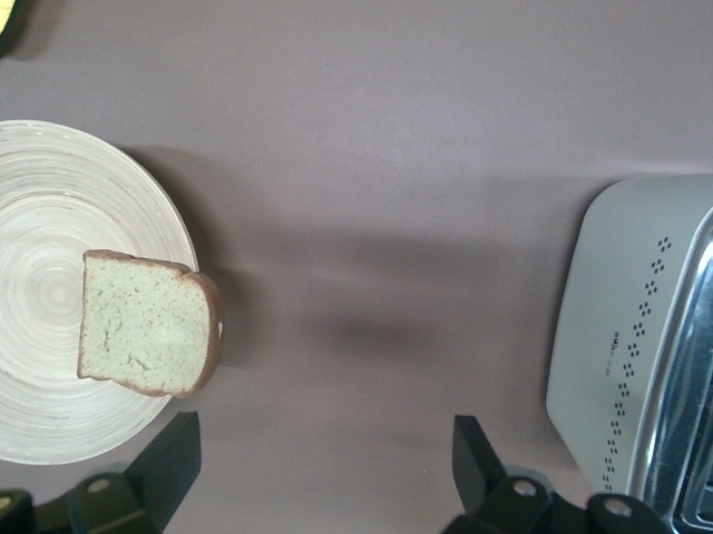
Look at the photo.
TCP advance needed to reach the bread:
9.7 in.
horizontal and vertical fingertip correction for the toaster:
Right by 7.1 in; up by 0.2 in.
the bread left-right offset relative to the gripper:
Left by 7.6 in.
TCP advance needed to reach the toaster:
4.3 in.
